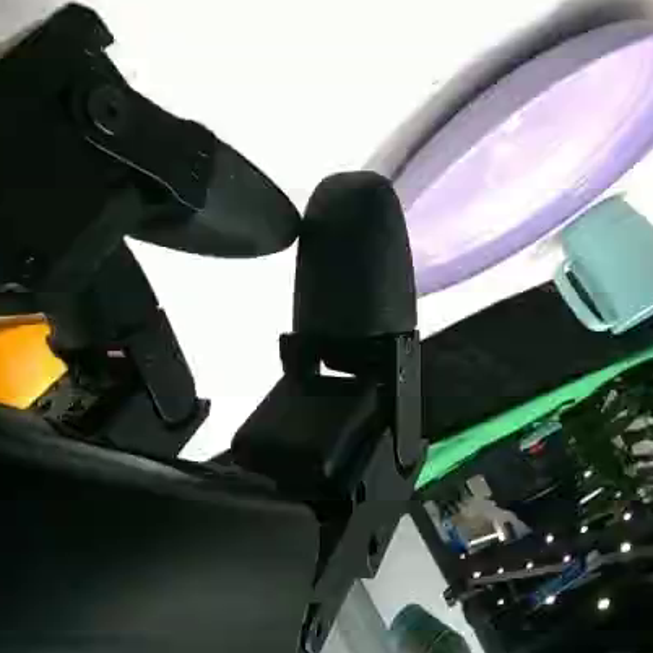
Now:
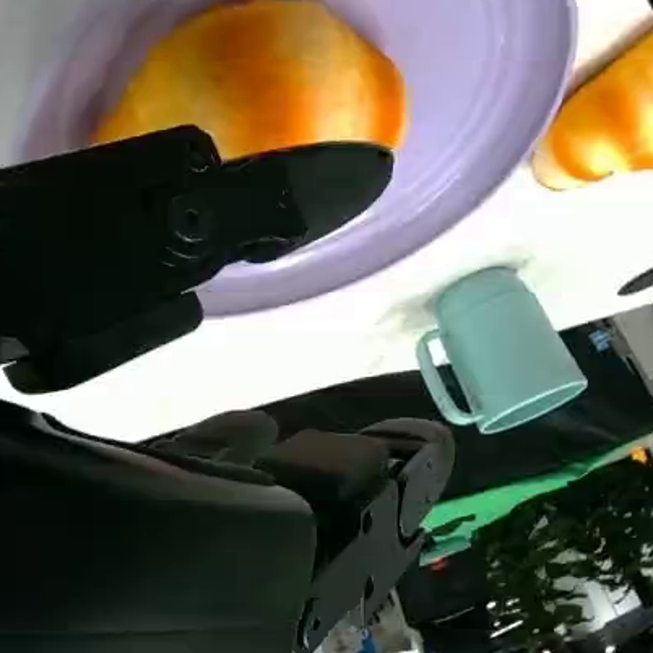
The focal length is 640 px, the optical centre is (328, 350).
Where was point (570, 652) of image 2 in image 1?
[651, 511]
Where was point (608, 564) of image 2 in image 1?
out of view
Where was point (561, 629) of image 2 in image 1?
[642, 491]
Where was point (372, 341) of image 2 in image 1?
[508, 274]
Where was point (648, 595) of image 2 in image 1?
out of view
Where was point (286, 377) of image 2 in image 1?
[442, 315]
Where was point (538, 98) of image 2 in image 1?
out of view
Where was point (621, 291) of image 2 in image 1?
out of view
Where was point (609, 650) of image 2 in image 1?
out of view
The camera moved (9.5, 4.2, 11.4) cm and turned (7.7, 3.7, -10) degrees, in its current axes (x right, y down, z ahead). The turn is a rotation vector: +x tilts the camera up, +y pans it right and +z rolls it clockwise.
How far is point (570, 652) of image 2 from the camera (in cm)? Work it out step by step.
In image 1: (651, 511)
Lens distortion: small
Without the rotation = (651, 511) rotated by (-7.7, -3.7, 10) degrees = (575, 652)
Shift in x = 575 − 570 = 5 px, too small to triangulate
Estimated depth ≈ 468.0 cm
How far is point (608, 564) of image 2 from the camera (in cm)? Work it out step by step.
In image 1: out of view, so can't triangulate
Estimated depth ≈ 402.1 cm
